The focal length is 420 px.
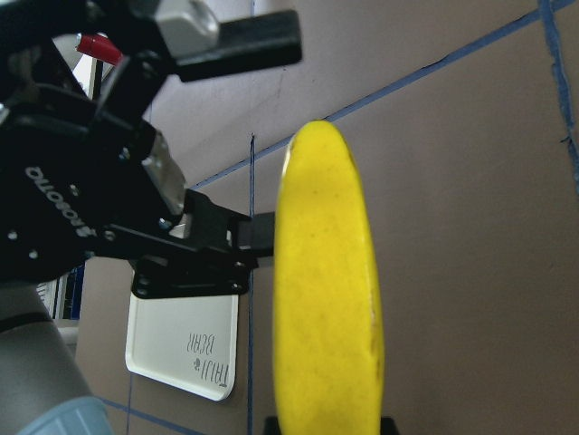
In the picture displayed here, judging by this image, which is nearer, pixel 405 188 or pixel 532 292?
pixel 532 292

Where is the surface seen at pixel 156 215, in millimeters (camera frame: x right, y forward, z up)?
(-64, 198, 0)

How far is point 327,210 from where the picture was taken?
13.7 cm

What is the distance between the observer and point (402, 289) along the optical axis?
0.40 meters

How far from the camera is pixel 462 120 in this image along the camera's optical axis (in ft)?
1.23

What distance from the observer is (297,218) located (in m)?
0.14

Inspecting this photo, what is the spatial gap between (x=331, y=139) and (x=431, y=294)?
10.50 inches

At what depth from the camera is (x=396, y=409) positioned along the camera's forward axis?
0.38m

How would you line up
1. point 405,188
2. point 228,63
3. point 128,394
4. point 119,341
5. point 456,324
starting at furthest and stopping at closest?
1. point 119,341
2. point 128,394
3. point 405,188
4. point 456,324
5. point 228,63

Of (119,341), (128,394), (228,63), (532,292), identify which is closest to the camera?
(228,63)

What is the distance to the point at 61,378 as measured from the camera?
271 millimetres

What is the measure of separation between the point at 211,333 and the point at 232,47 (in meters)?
0.55

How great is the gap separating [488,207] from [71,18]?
0.32 metres

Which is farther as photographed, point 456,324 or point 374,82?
point 374,82

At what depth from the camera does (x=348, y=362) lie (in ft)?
0.39

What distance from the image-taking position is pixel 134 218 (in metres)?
0.20

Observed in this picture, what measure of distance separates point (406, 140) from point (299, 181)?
11.91 inches

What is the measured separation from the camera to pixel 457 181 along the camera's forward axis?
0.37 metres

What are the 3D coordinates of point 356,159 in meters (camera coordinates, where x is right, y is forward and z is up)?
(0.074, 0.465, 0.063)

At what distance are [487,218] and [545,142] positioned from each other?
0.07 m

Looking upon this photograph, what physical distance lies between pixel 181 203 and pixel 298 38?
97 mm

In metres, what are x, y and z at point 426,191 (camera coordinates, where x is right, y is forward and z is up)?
(0.127, 0.392, 0.023)

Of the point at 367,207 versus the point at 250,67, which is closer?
the point at 250,67
